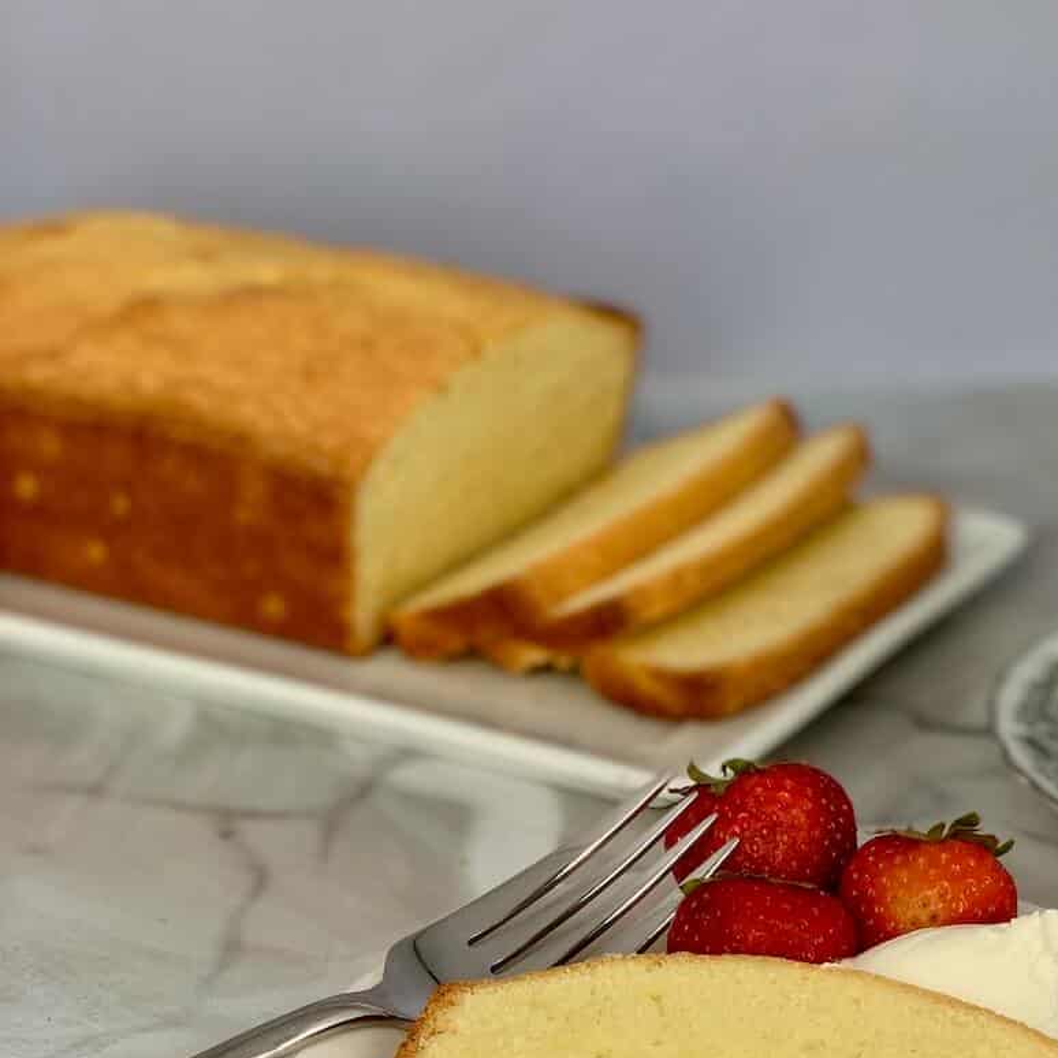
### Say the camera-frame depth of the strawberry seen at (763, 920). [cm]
59.0 cm

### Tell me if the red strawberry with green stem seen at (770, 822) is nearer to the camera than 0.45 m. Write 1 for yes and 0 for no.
0

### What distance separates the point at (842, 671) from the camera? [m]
0.791 m

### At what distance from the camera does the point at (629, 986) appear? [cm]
57.1 cm

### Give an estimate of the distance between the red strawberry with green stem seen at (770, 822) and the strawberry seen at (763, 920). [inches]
1.3 in

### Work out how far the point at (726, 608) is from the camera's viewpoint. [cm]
82.0 cm

